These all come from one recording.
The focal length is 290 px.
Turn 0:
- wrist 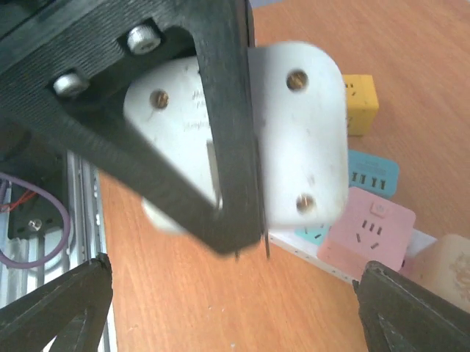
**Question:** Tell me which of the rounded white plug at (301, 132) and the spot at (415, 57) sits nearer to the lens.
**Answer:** the rounded white plug at (301, 132)

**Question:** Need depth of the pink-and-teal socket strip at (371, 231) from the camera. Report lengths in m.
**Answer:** about 0.241m

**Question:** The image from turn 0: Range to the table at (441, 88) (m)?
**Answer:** about 0.429m

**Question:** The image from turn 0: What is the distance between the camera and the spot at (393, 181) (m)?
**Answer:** about 0.325m

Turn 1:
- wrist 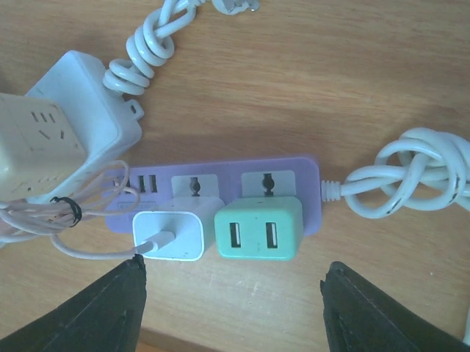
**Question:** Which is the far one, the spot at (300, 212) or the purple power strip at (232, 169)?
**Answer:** the purple power strip at (232, 169)

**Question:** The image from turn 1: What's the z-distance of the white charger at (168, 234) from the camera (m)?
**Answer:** about 0.150m

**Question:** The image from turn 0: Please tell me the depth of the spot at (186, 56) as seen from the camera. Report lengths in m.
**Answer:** about 0.078m

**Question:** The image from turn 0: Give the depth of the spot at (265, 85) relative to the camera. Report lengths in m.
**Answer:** about 0.079m

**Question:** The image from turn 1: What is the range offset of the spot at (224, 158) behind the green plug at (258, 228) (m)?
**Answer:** about 0.081m

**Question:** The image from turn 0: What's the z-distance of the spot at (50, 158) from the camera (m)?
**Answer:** about 0.379m

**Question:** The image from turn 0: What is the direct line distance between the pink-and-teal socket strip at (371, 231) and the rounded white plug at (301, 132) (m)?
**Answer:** about 0.196m

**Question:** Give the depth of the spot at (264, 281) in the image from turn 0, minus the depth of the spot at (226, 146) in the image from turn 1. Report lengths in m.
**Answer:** 0.096m

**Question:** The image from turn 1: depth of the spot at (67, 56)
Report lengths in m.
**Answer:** about 0.208m

